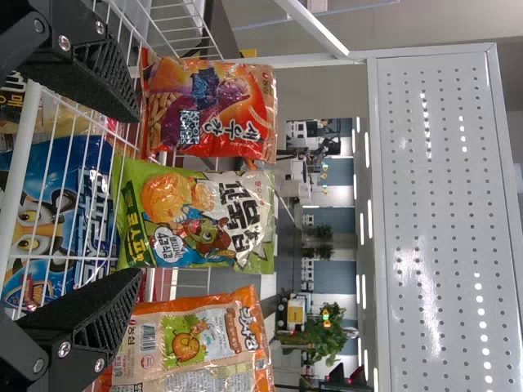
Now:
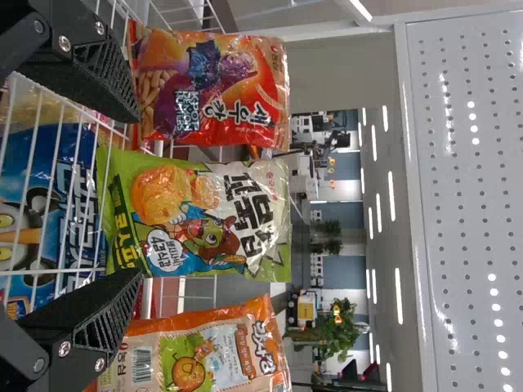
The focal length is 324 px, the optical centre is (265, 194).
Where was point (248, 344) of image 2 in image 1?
[235, 325]
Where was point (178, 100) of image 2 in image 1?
[182, 118]
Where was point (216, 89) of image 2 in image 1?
[215, 109]
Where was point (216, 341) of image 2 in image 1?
[209, 321]
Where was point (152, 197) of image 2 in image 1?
[159, 199]
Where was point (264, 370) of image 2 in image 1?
[248, 346]
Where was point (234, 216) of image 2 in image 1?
[226, 217]
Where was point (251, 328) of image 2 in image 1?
[238, 312]
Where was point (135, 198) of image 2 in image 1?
[144, 200]
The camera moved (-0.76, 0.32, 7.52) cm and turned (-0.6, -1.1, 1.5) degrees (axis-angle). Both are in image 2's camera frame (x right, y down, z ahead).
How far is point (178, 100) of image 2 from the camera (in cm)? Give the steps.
In image 1: (182, 118)
Lens distortion: small
With the camera's turn undone = (182, 118) rotated by (0.6, 1.1, -1.5) degrees = (186, 117)
Disparity in y = 117 - 100 = 17 px
Pixels from centre = 117 - 194 = -77 px
Depth = (focal length × move down - pixels from centre × move ahead) / disparity = (324 × 0.32 - (-77) × 7.52) / 17 = (103.68 - (-579.04)) / 17 = 682.72 / 17 = 40.2 cm
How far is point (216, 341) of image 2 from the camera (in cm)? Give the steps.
In image 1: (209, 321)
Lens distortion: small
With the camera's turn undone = (209, 321) rotated by (0.6, 1.1, -1.5) degrees = (219, 318)
Disparity in y = 318 - 341 = -23 px
Pixels from centre = 318 - 194 = 124 px
Depth = (focal length × move down - pixels from centre × move ahead) / disparity = (324 × 0.32 - 124 × 7.52) / (-23) = (103.68 - 932.48) / (-23) = -828.8 / (-23) = 36.0 cm
